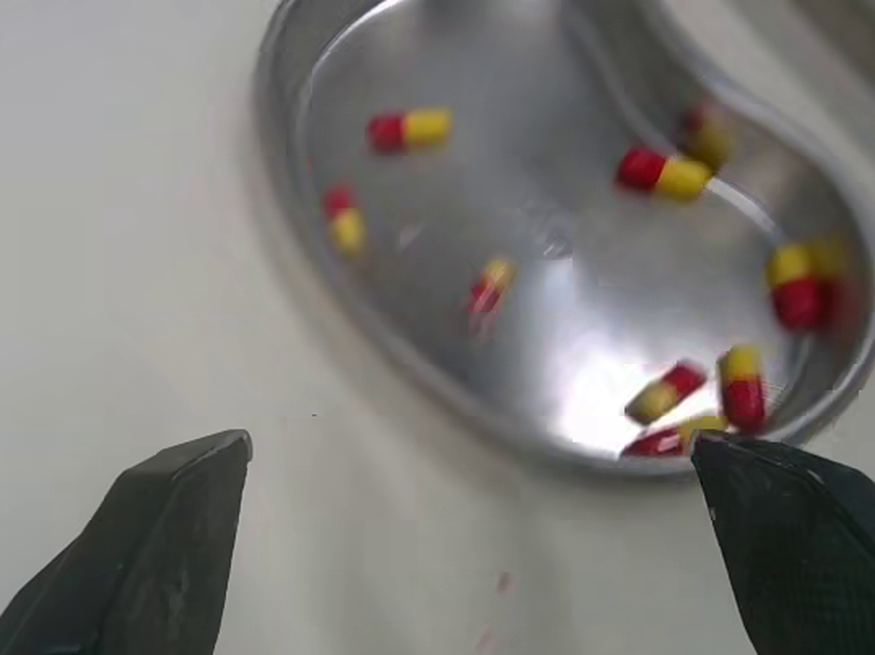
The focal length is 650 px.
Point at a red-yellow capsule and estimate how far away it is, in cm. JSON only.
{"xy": [649, 171], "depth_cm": 17.3}
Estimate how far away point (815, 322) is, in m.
0.156
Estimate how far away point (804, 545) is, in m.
0.073
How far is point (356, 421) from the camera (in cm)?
15.8
